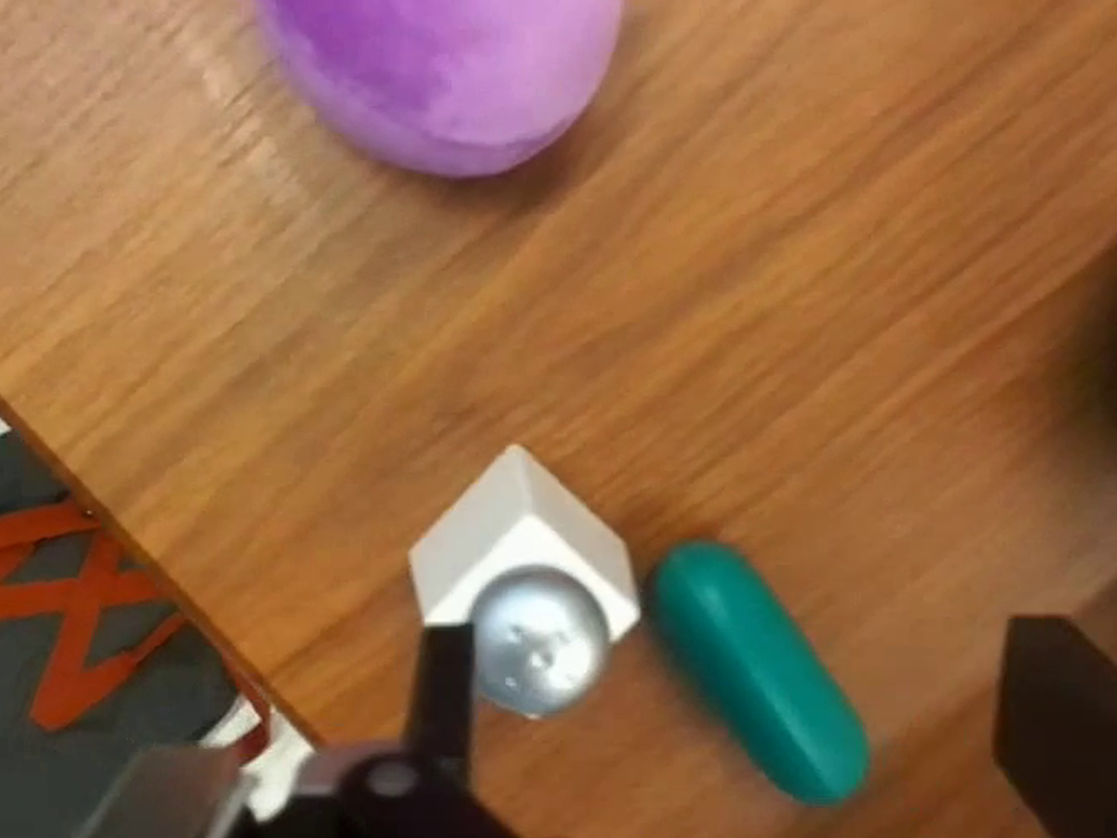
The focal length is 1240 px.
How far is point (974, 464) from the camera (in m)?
0.275
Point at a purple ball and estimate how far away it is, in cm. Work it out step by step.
Pixel: (438, 39)
Endpoints: (282, 60), (609, 60)
Span in the image = 609 − 282 = 327 px
True span ≈ 5.6 cm
Distance = focal length × true span ÷ span in the image = 1240 × 5.6 ÷ 327 = 21.2 cm
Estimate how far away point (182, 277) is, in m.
0.260
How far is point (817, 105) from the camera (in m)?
0.255
